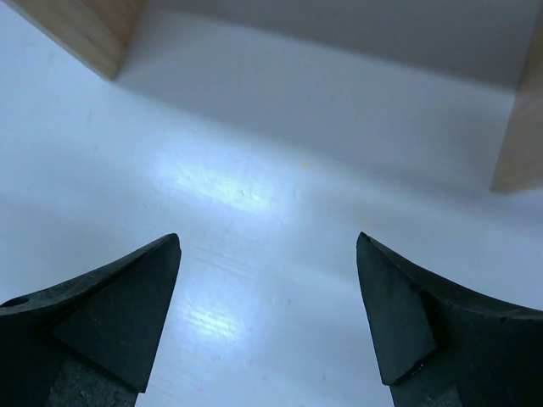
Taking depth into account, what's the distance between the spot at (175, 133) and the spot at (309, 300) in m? About 0.199 m.
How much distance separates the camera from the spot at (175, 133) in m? It's 0.322 m away.
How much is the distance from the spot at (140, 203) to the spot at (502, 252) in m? Estimated: 0.321 m.
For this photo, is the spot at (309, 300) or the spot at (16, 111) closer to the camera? The closer one is the spot at (309, 300).
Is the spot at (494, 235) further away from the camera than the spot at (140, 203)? no
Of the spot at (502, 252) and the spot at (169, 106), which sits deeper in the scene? I think the spot at (169, 106).
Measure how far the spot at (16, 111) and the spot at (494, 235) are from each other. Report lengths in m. Approximately 0.477 m.
